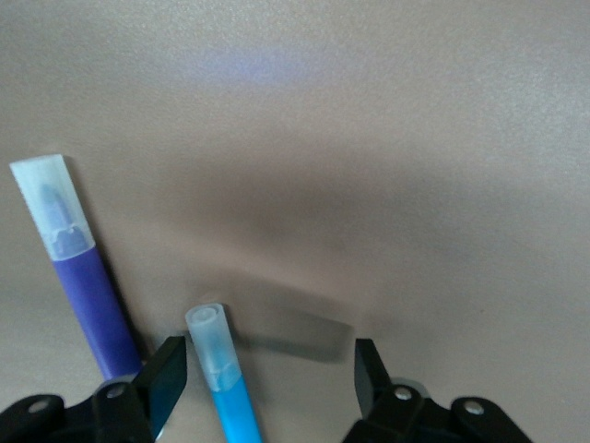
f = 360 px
Suppose the gripper slides to the right. Is it moving toward the blue marker at 206,318?
no
In relation to the purple marker at 43,180, is the blue marker at 206,318 right or left in the image?
right
In the frame, which way do you look from the purple marker at 43,180 to find the blue marker at 206,318: down or up?
down
